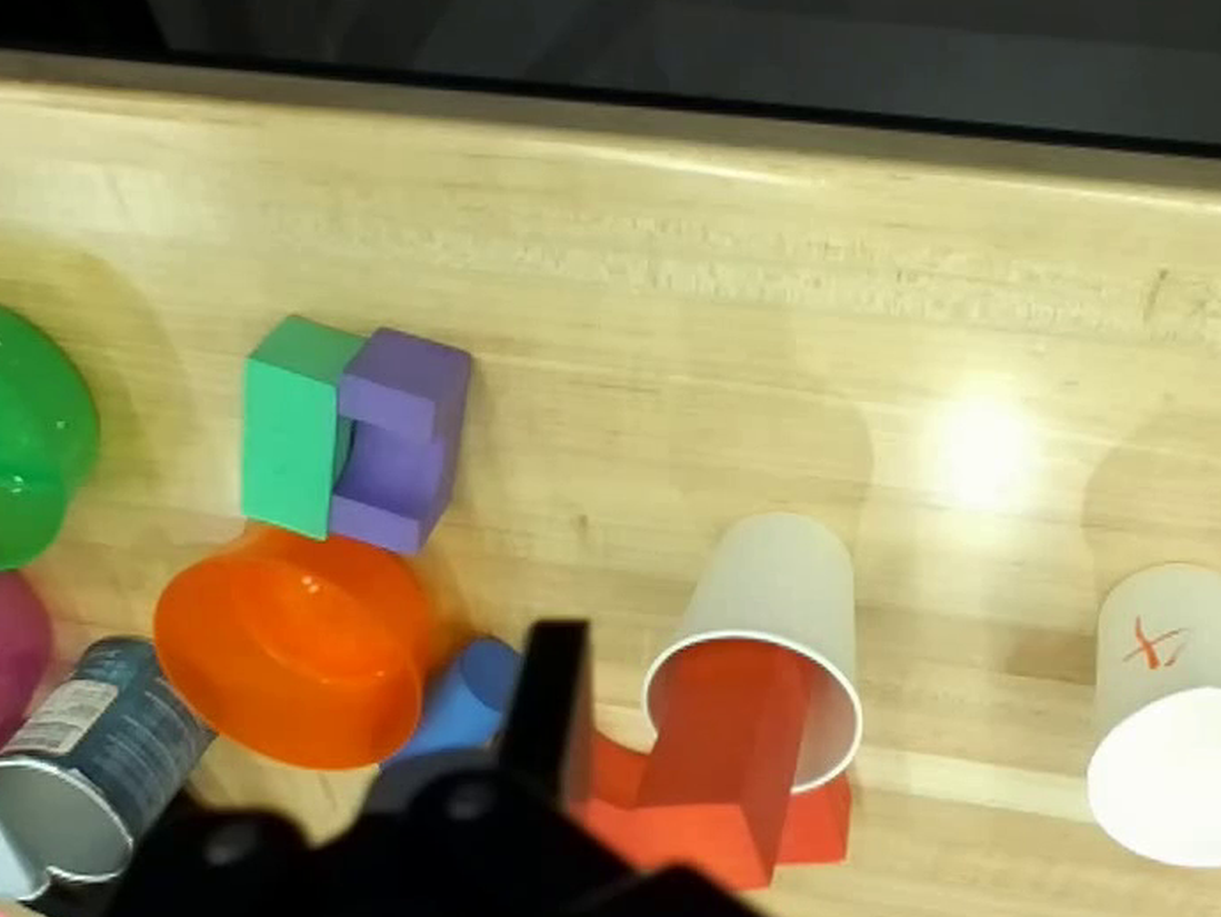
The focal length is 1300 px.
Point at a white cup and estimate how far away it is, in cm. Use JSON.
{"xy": [1195, 801], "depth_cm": 44.9}
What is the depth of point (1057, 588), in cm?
51.4
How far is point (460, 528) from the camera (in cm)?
55.2
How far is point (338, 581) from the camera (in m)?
0.524
